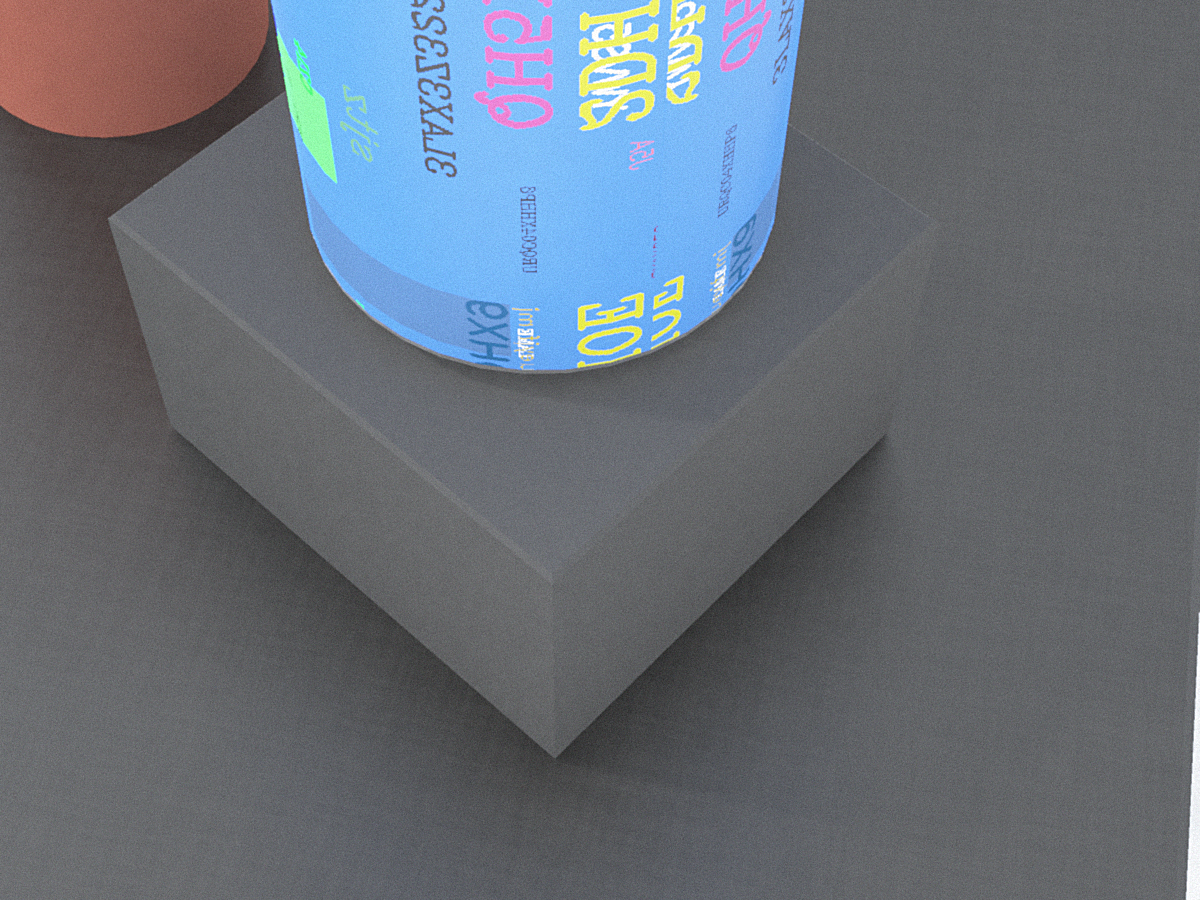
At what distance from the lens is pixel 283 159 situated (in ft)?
0.92

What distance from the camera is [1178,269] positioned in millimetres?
342

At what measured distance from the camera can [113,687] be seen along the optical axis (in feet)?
0.97

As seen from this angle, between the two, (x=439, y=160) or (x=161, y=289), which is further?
(x=161, y=289)

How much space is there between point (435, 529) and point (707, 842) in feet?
0.21

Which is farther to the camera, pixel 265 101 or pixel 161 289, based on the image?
pixel 265 101

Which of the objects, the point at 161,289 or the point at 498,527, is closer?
the point at 498,527

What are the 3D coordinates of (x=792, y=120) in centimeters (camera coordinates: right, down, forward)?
(3.6, -6.1, 36.0)

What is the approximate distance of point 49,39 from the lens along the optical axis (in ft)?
1.08

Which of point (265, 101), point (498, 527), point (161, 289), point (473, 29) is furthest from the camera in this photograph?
point (265, 101)

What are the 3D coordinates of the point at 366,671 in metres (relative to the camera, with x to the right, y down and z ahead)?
(-0.036, 0.034, 0.297)

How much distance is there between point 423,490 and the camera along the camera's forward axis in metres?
0.26

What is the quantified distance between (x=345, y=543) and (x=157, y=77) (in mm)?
103

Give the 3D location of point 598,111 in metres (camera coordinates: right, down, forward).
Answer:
(0.000, -0.038, 0.215)

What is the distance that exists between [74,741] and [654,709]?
8.7 centimetres

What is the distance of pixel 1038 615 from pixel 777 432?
0.06 metres

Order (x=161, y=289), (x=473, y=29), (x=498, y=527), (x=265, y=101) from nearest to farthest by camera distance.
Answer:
(x=473, y=29), (x=498, y=527), (x=161, y=289), (x=265, y=101)

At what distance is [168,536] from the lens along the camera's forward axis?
1.014 feet

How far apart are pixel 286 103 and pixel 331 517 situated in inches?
2.43

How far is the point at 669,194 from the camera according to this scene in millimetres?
232

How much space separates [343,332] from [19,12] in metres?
0.10

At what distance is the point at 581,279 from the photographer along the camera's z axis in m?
0.24

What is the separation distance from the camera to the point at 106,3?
1.064ft
